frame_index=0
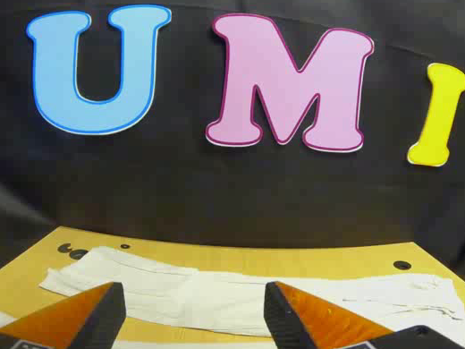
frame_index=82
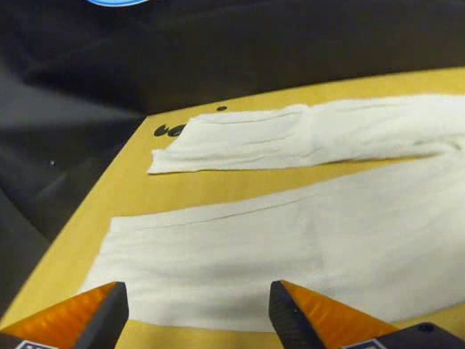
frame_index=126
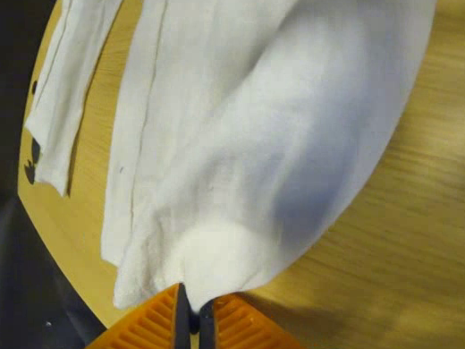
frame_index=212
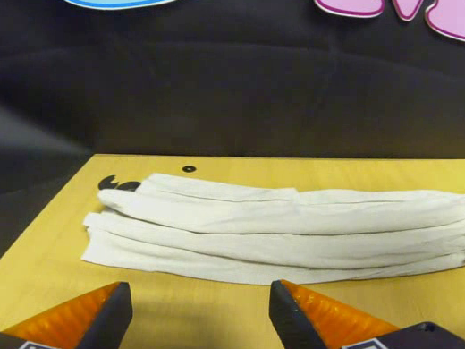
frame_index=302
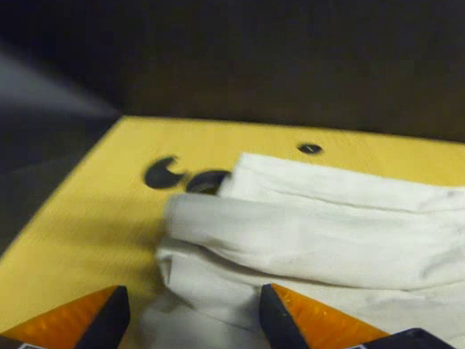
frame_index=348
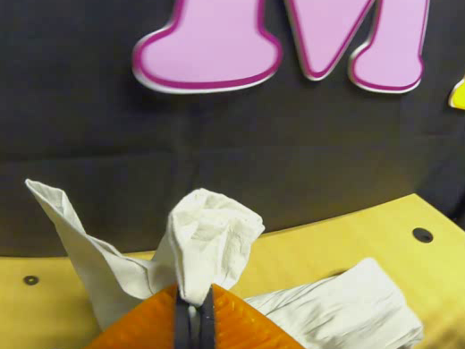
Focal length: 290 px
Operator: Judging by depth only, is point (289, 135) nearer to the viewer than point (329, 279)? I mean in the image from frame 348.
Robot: Yes.
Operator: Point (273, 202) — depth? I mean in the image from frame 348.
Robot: 393 mm.
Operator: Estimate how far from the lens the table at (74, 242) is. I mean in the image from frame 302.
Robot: 176 mm.
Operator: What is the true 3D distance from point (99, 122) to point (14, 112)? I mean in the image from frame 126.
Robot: 352 mm.
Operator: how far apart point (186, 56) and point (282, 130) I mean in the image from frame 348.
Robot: 135 mm.
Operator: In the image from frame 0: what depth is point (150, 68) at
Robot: 509 mm.
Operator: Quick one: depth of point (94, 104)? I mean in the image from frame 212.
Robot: 472 mm.
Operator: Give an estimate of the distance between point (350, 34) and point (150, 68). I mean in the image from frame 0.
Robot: 429 mm.
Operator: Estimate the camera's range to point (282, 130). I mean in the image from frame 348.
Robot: 278 mm.
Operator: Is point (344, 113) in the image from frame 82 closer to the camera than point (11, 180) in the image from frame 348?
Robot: No.
